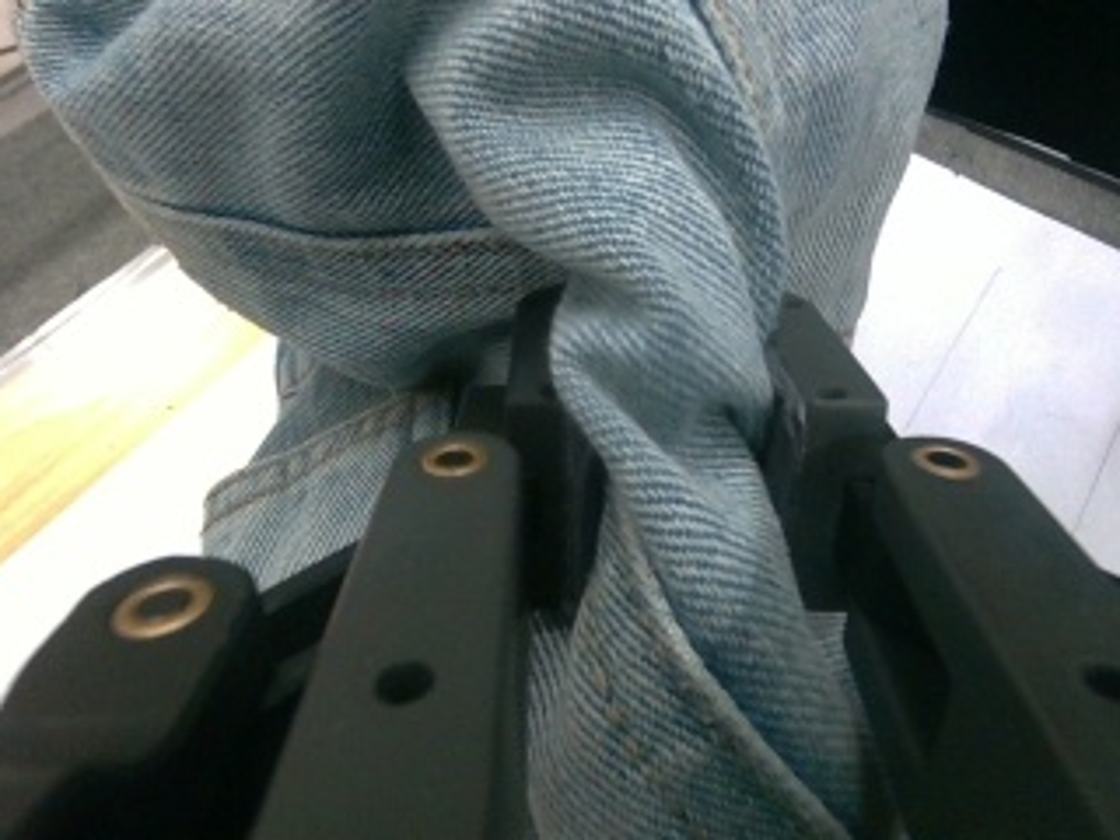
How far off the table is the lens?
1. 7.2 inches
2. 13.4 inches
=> 2
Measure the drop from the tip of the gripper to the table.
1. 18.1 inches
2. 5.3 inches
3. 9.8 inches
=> 3
